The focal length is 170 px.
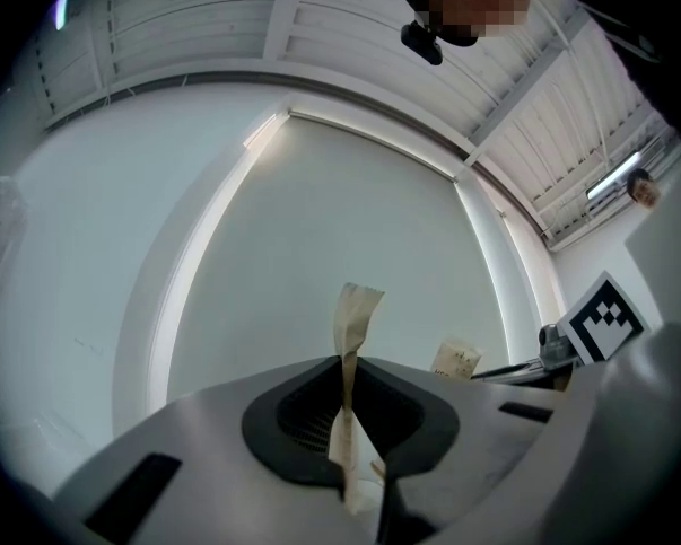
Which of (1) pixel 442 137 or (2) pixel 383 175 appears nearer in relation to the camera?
(2) pixel 383 175

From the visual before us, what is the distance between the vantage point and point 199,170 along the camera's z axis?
370 millimetres

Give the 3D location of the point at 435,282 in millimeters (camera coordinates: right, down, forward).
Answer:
(420, 45, 695)

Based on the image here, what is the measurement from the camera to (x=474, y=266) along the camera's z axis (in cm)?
89.1

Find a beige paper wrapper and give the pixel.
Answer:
(352, 334)

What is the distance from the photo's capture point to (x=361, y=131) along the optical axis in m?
1.108

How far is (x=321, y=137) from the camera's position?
3.033ft

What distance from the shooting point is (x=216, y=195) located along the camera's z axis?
47.1 centimetres

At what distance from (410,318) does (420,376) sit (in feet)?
1.796

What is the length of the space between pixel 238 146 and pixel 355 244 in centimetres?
60.7

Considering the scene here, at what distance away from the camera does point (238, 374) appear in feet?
1.116

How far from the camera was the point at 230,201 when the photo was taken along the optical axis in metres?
0.533

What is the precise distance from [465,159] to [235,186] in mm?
2006

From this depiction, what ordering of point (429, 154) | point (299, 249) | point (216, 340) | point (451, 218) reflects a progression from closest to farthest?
point (216, 340) < point (299, 249) < point (451, 218) < point (429, 154)

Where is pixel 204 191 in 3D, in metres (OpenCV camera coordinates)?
(-0.410, -0.246, 0.410)

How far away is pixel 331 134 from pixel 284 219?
0.872 metres

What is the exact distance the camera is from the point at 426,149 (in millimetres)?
1189

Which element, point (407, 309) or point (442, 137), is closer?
point (407, 309)
